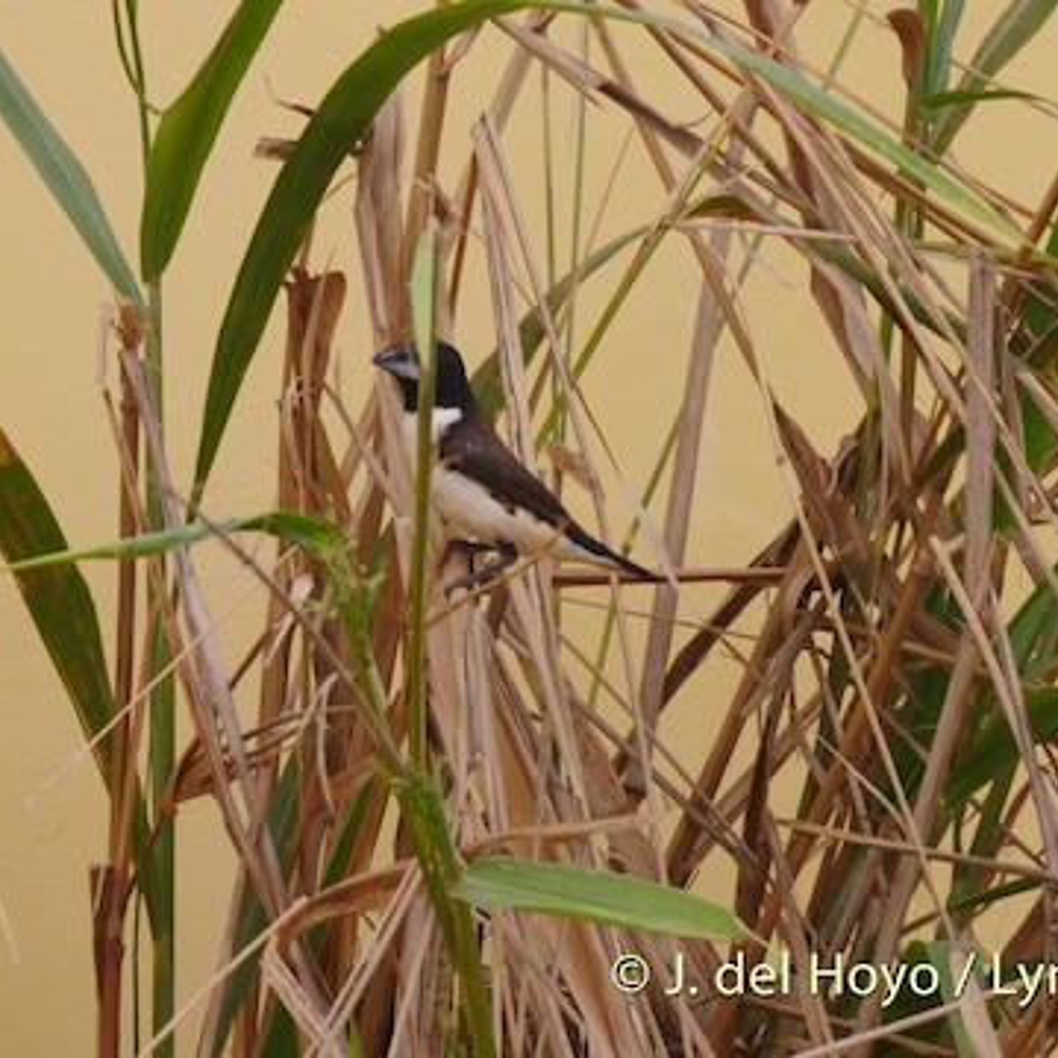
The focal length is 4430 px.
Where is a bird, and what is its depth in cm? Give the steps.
Position in the image: (486, 477)
Edge pixels: (383, 351), (645, 580)
Span in pixels = √((645 - 383)² + (580 - 351)²) = 348 px
Real span ≈ 11.1 cm
Distance = focal length × real span / span in pixels = 4430 × 11.1 / 348 = 141.3 cm
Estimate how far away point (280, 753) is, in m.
1.217
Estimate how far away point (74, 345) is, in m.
1.597
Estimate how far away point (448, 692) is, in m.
1.130
